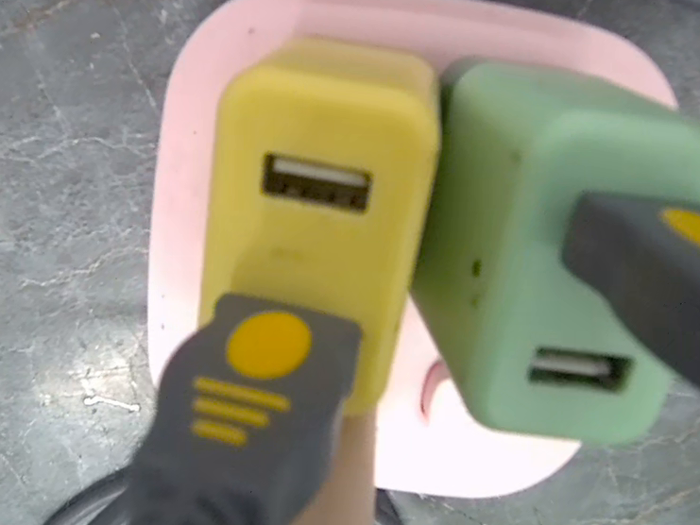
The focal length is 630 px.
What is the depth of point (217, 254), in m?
0.086
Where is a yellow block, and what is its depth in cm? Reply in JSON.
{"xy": [316, 176], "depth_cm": 8.2}
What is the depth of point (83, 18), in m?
0.144
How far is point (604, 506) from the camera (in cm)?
17.6
